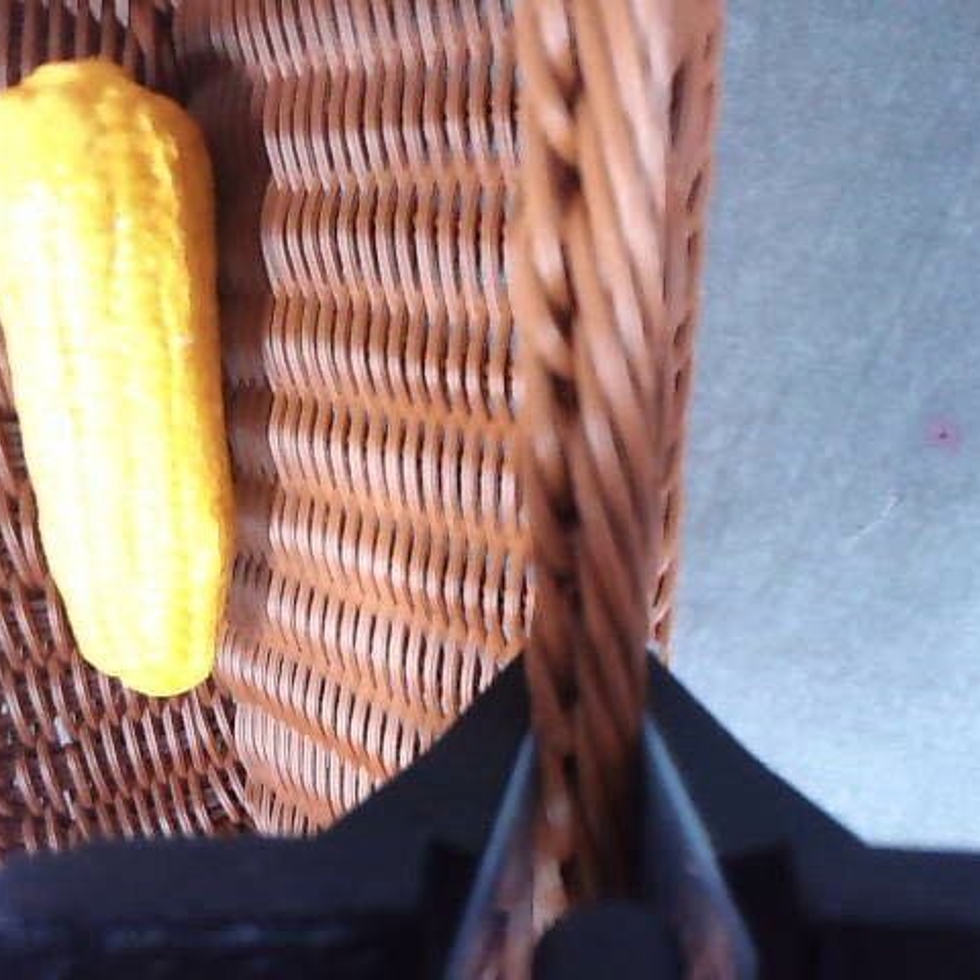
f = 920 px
Query: Can u tell how long the yellow ridged vegetable is
Result: Approximately 0.143m
Query: Please report the distance between the lens and the yellow ridged vegetable.
Result: Approximately 0.192m
